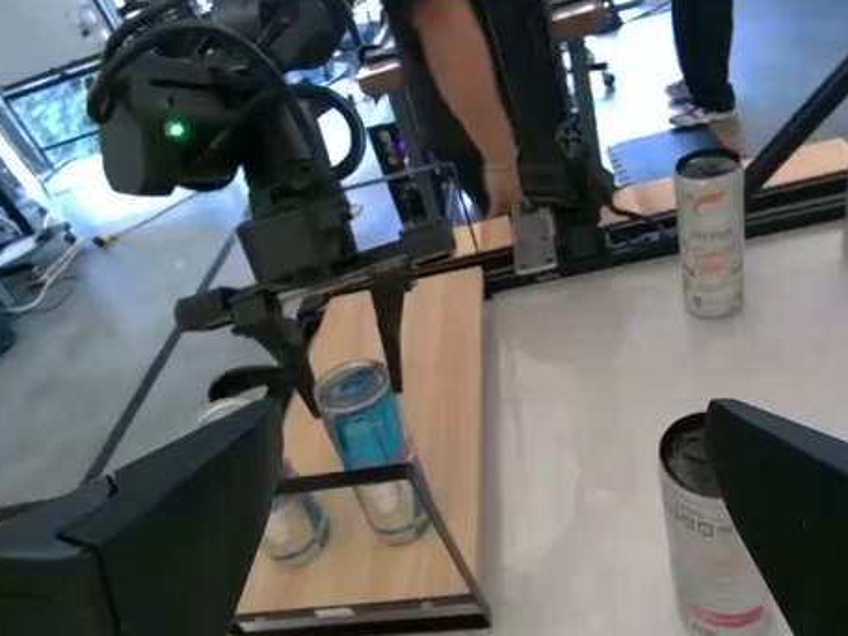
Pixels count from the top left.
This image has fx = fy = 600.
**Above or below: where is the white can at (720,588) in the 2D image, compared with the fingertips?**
below

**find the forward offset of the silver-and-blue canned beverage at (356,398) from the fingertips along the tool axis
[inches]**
9.4 in

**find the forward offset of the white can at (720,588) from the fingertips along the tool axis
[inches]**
6.4 in

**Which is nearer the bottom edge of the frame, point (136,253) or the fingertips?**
the fingertips

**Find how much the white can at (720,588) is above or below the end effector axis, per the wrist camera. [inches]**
down by 7.7 in

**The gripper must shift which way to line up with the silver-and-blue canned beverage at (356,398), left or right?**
left

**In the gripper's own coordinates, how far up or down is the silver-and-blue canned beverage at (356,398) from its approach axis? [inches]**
down by 4.6 in

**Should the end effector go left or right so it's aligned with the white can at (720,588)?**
right

